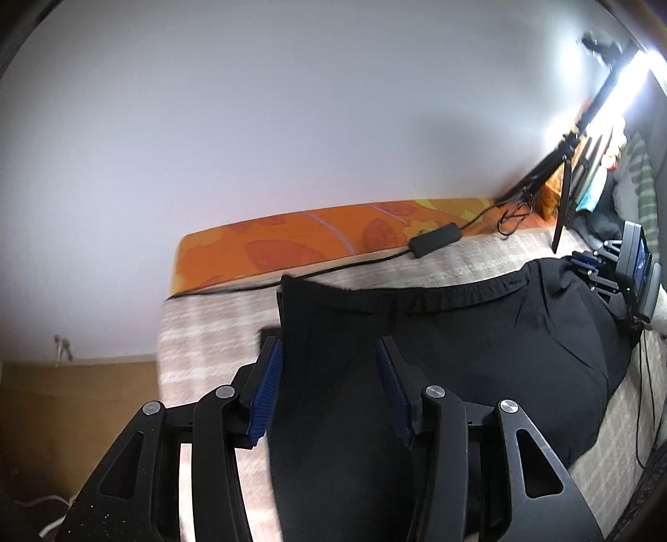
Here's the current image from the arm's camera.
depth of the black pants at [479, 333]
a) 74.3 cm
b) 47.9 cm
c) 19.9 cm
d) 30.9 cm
c
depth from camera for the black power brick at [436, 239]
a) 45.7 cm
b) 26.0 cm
b
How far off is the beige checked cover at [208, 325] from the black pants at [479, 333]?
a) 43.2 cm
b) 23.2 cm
b
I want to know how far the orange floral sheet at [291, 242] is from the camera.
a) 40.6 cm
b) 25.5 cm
b
